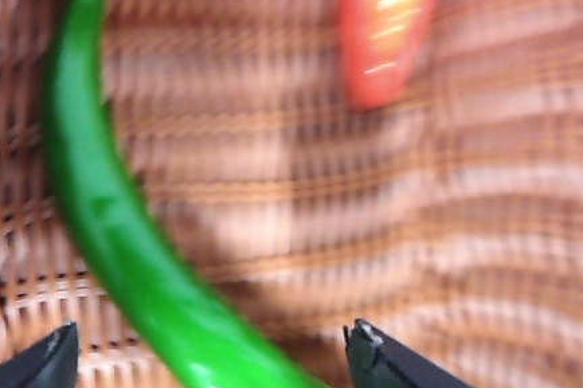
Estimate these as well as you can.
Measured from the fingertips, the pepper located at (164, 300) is 2.3cm away.
